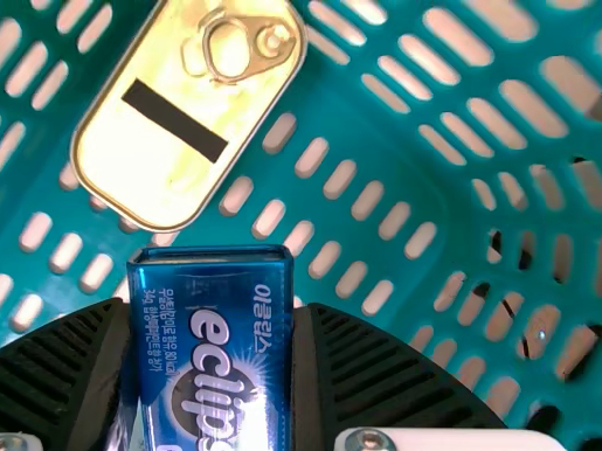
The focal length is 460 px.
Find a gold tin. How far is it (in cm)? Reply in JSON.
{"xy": [189, 110], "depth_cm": 17.3}
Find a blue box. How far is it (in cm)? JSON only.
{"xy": [212, 410], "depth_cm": 11.5}
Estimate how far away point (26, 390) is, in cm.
8.6
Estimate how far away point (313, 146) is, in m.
0.226
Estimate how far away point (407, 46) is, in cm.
16.2
